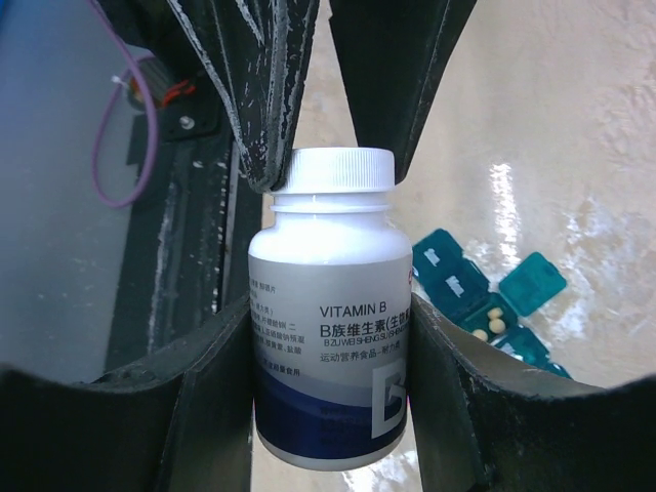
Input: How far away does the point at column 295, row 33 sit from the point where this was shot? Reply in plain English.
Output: The estimated depth of the point at column 295, row 33 from the camera is 3.5 in.
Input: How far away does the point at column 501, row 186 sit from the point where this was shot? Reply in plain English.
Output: The estimated depth of the point at column 501, row 186 from the camera is 12.5 in.
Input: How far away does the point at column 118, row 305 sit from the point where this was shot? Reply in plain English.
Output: The estimated depth of the point at column 118, row 305 from the camera is 15.1 in.
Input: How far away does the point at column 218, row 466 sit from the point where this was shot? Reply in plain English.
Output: The estimated depth of the point at column 218, row 466 from the camera is 3.6 in.
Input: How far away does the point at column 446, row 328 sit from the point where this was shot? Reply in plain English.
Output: The estimated depth of the point at column 446, row 328 from the camera is 4.2 in.
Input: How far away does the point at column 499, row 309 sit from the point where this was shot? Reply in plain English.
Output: The estimated depth of the point at column 499, row 309 from the camera is 11.0 in.
